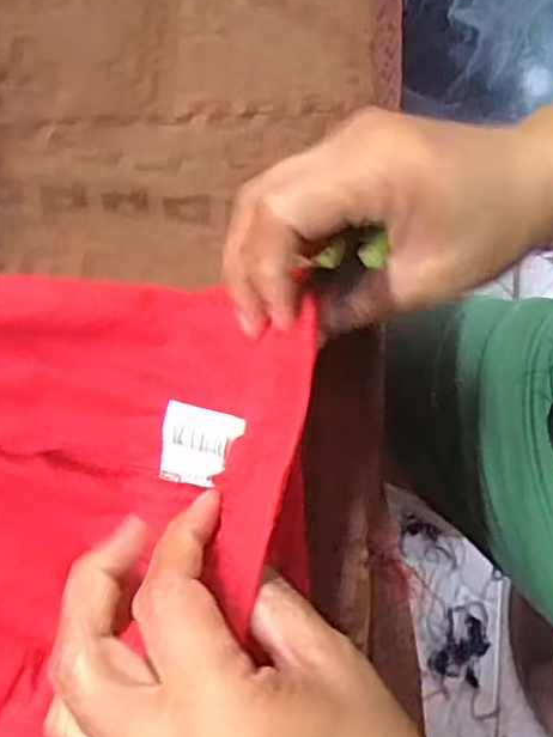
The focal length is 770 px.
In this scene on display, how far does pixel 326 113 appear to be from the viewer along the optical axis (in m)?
0.342

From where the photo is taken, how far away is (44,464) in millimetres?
285

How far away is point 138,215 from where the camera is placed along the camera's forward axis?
33.5 centimetres

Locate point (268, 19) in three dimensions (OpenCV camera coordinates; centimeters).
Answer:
(-0.3, -16.7, 35.8)

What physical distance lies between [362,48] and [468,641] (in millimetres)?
743

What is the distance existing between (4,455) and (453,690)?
75.6cm

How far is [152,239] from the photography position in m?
0.334

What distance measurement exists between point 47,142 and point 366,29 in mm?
155

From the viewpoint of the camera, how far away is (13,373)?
279mm

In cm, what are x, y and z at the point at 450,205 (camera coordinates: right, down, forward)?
(5.6, -5.2, 23.4)

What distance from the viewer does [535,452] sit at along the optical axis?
424 millimetres

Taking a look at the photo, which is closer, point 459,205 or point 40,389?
point 459,205

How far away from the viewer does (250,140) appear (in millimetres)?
336

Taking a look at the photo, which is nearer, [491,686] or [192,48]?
[192,48]

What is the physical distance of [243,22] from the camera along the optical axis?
36.2 centimetres

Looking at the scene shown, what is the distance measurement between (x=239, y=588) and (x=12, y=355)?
0.112 meters

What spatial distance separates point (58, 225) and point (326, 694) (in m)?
0.221

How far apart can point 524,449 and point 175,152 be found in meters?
0.253

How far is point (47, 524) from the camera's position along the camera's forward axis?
0.288 meters

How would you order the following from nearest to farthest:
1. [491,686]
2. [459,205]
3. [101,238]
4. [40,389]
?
[459,205], [40,389], [101,238], [491,686]

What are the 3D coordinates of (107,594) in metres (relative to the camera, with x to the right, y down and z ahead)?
(-0.046, 0.063, 0.234)

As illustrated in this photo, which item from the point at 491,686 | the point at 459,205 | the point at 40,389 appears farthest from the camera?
the point at 491,686

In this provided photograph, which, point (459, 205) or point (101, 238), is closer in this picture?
point (459, 205)
